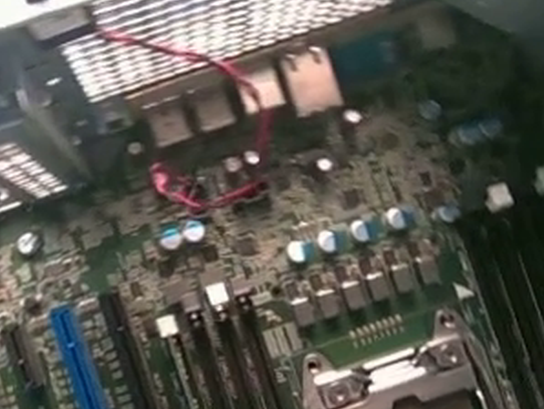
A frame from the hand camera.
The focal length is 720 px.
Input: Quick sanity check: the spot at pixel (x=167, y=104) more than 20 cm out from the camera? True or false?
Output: True
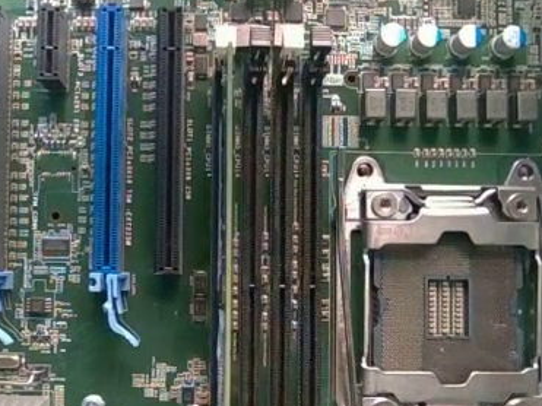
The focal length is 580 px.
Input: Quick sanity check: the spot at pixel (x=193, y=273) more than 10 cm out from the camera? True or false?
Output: True
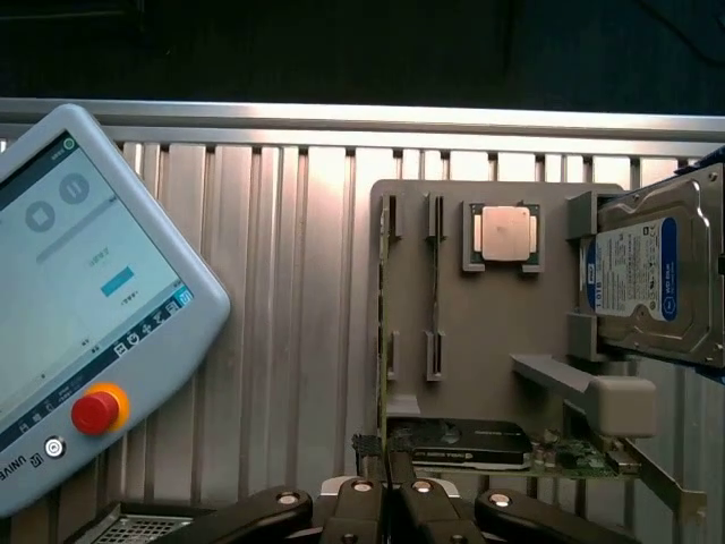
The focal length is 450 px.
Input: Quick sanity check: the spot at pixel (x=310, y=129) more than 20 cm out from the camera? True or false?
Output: True
